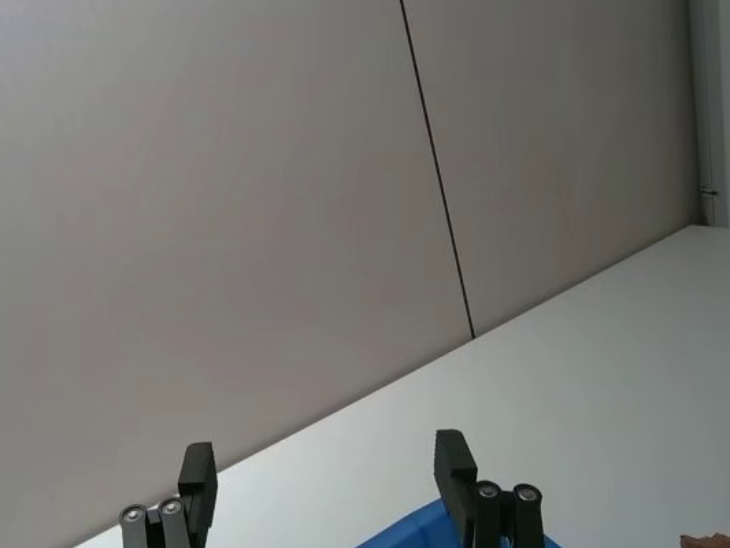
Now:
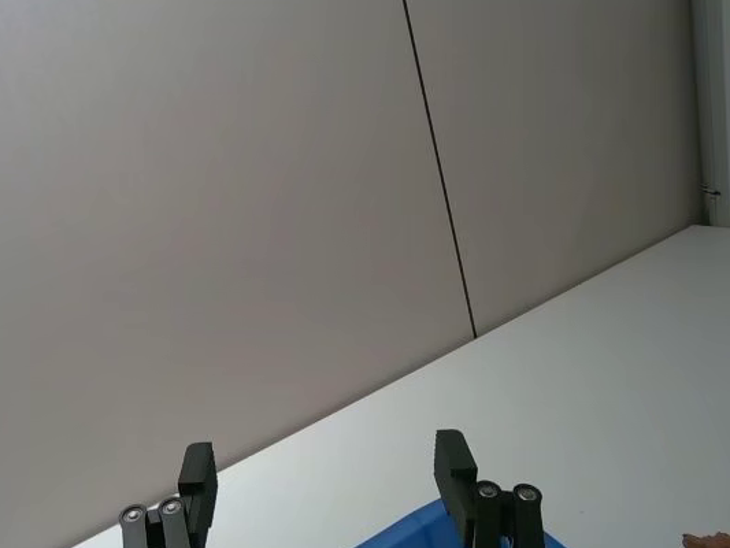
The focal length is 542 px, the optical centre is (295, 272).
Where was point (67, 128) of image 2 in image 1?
[67, 130]
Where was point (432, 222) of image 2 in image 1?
[430, 223]
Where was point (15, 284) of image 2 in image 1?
[15, 286]
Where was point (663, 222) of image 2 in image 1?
[661, 222]
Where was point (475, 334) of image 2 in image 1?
[474, 335]
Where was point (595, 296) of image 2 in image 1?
[593, 296]
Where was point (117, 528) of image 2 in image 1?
[117, 528]
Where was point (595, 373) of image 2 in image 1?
[593, 373]
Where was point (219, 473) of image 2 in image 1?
[220, 473]
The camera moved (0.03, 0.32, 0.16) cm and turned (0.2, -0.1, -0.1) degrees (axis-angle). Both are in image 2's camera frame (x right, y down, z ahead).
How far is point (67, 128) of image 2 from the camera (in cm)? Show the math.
In image 1: (67, 130)
Lens distortion: small
Without the rotation = (67, 130) rotated by (-0.2, 0.1, 0.1) degrees = (69, 132)
Disparity in y = 132 − 128 = 4 px, too small to triangulate
Estimated depth ≈ 46.5 cm
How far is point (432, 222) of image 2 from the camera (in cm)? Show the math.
In image 1: (430, 223)
Lens distortion: small
Without the rotation = (430, 223) rotated by (-0.2, 0.1, 0.1) degrees = (431, 225)
Disparity in y = 225 − 222 = 3 px, too small to triangulate
Estimated depth ≈ 63.6 cm
